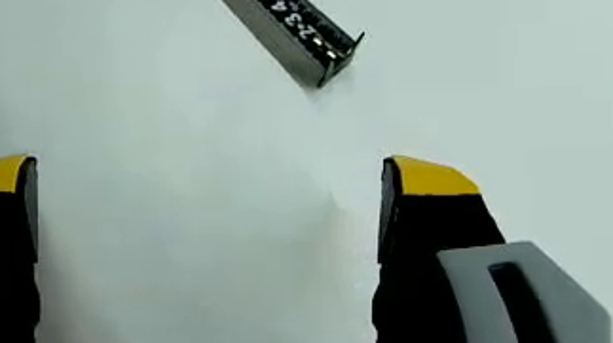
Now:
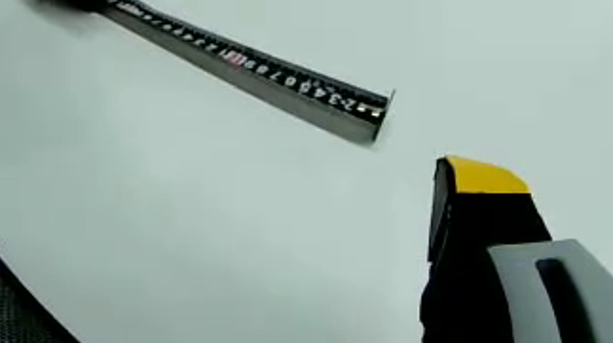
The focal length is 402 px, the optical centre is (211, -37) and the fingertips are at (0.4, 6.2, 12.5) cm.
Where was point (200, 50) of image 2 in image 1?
out of view
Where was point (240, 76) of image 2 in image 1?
out of view
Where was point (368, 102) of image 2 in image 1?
[329, 38]
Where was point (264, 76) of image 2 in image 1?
out of view
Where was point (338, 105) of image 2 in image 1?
[293, 27]
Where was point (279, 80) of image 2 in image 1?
out of view
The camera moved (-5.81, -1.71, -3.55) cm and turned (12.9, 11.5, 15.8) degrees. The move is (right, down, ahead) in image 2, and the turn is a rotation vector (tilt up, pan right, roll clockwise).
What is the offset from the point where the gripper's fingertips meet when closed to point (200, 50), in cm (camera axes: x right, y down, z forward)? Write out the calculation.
In image 1: out of view, so can't triangulate
Estimated depth ≈ 26.6 cm
Right of the camera = (x − centre x) × depth / focal length = (200 − 211) × 26.6 / 402 = -0.7 cm
Down from the camera = (y − centre y) × depth / focal length = (50 − (-37)) × 26.6 / 402 = 5.8 cm
From the fingertips = (right, down, depth) − fingertips = (-0.7, 5.8, 26.6) − (0.4, 6.2, 12.5) = (-1.1, -0.4, 14.1) cm
Is that point where the fingertips would close? no
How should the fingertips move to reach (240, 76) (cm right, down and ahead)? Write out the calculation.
In image 1: out of view, so can't triangulate
Estimated depth ≈ 25.0 cm
Right of the camera ≈ 1.9 cm
Down from the camera ≈ 7.3 cm
From the fingertips = (right, down, depth) − fingertips = (1.9, 7.3, 25.0) − (0.4, 6.2, 12.5) = (1.5, 1.1, 12.5) cm
Is that point where the fingertips would close? no
